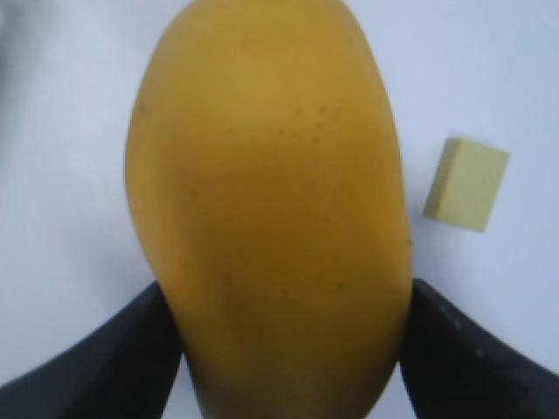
Q: How far apart are the eraser at (467, 183) and the yellow mango at (266, 201) in real space, point to point?
A: 11.5 centimetres
Q: Teleop here, how wide is the eraser so I can set the jaws?
A: 2.4 centimetres
Q: Out of the eraser and the yellow mango, which is closer in?
A: The yellow mango
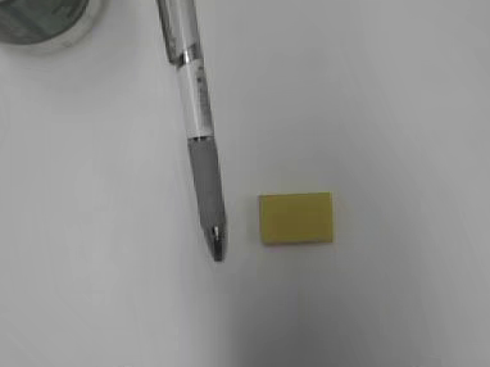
Q: How far apart are the pen at (195, 108) and the eraser at (295, 217) in real space, point to point?
A: 6.4 centimetres
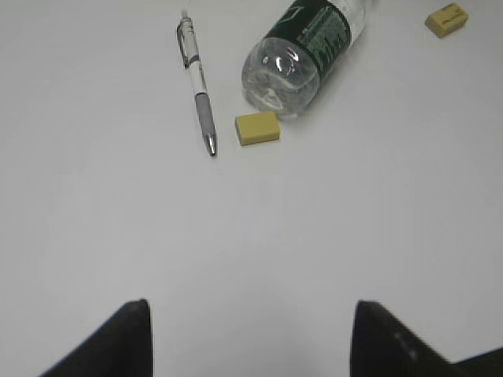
Q: How far apart are the eraser at (256, 127) and the bottle at (309, 44) in real space, point to point?
A: 7.2 centimetres
